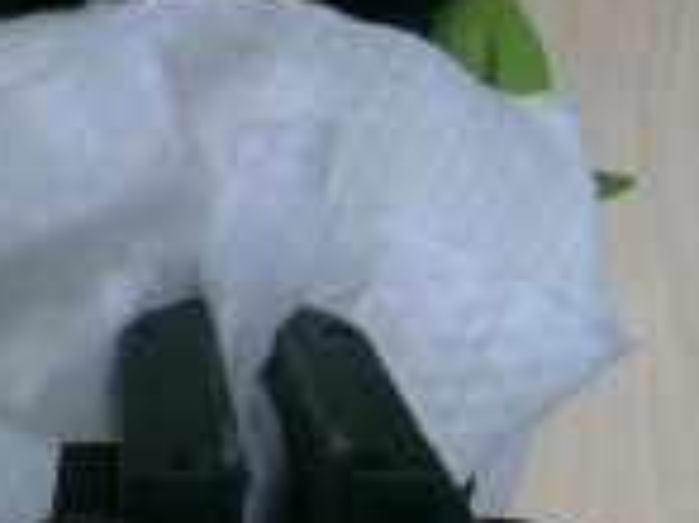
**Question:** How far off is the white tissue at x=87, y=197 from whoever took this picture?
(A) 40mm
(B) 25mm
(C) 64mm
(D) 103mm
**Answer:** D

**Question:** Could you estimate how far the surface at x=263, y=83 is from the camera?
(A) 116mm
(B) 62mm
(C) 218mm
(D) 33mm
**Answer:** A

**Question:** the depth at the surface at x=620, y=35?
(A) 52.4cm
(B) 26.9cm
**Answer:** B

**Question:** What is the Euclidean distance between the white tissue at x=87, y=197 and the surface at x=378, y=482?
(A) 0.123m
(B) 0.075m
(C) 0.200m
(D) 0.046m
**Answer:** D

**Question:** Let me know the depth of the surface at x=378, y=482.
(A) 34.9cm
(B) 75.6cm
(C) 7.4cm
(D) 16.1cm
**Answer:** C

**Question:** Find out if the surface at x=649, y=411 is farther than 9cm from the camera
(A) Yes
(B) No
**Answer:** A

